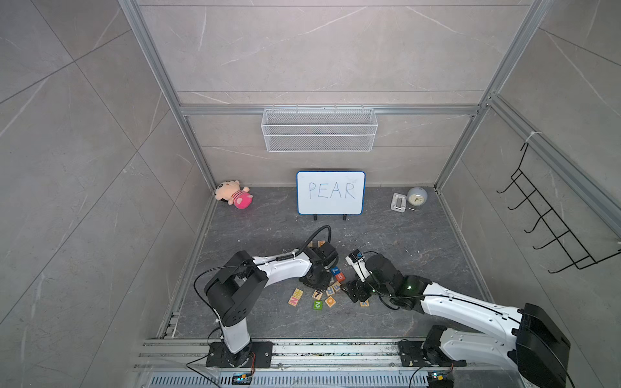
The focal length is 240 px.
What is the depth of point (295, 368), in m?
0.73
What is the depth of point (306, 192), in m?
1.05
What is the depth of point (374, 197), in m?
1.19
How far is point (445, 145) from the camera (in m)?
1.09
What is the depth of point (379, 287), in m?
0.67
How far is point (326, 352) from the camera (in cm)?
76.6
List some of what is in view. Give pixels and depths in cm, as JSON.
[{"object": "round white clock", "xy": [417, 196], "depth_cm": 109.5}, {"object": "white wire basket", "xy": [354, 131], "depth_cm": 90.4}, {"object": "pink plush toy", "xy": [231, 190], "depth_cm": 112.1}, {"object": "small white rectangular box", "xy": [398, 202], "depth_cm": 114.4}, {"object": "aluminium base rail", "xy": [167, 362], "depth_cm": 73.9}, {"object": "wooden block yellow symbol", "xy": [297, 293], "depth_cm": 86.7}]
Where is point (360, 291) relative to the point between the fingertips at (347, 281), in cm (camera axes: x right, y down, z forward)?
2.5, -0.4, -10.3
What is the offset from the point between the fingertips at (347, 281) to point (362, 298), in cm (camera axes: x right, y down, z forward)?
3.1, 1.8, -10.4
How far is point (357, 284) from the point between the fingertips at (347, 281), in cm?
11.0
